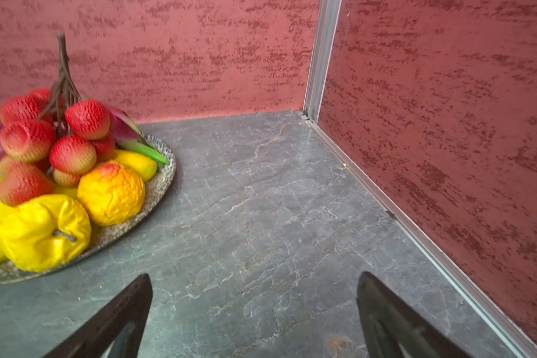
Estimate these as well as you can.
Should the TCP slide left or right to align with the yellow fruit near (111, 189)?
left
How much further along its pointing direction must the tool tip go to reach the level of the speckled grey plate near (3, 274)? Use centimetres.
about 7 cm
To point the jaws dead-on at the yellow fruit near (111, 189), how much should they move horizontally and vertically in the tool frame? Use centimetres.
left by 15 cm, down by 3 cm
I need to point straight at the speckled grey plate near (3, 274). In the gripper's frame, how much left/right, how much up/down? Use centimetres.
left by 24 cm, down by 9 cm
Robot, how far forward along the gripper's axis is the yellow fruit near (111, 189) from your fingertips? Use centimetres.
about 13 cm
